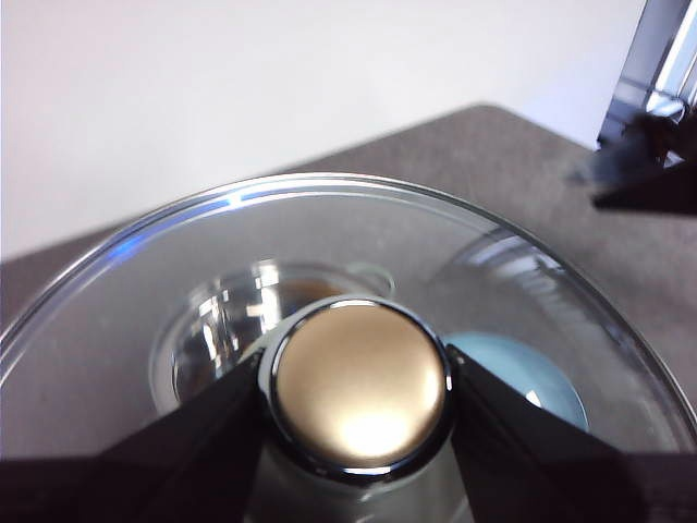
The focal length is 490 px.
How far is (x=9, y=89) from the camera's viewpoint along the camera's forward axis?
2.076 ft

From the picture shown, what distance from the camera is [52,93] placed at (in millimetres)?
666

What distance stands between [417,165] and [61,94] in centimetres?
61.1

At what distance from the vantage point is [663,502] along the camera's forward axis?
0.052 metres

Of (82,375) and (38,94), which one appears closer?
(82,375)

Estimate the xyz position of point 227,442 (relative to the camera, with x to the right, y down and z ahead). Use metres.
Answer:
(-0.025, 0.034, 0.094)

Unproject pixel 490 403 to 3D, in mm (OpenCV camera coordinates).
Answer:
(26, 28, 96)

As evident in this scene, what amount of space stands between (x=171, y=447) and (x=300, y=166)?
3.044ft

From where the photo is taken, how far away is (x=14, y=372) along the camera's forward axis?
0.182 metres

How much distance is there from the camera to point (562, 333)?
21.6cm

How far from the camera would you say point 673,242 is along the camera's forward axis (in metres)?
0.817

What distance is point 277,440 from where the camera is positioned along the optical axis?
0.319 feet

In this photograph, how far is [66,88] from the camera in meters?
0.673

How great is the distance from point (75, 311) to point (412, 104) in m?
0.998

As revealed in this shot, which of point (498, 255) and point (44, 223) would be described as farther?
point (44, 223)

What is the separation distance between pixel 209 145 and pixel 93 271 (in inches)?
27.59

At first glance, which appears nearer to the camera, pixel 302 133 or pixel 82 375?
pixel 82 375
